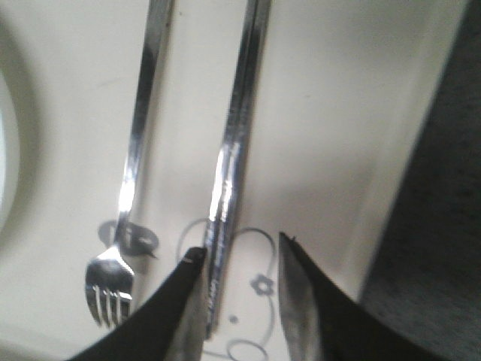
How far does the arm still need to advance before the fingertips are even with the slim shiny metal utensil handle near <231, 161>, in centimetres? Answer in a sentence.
Measured along the approach axis, the fingertips are short of the slim shiny metal utensil handle near <231, 161> by 6.4 centimetres.
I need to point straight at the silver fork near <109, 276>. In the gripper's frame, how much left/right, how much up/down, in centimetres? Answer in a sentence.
The in-plane displacement from the gripper axis to the silver fork near <109, 276> amounts to 6.6 centimetres left and 4.0 centimetres down.
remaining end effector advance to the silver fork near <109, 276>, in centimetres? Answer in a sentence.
Along the gripper's pointing direction, the silver fork near <109, 276> lies ahead of the fingertips by 5.3 centimetres.
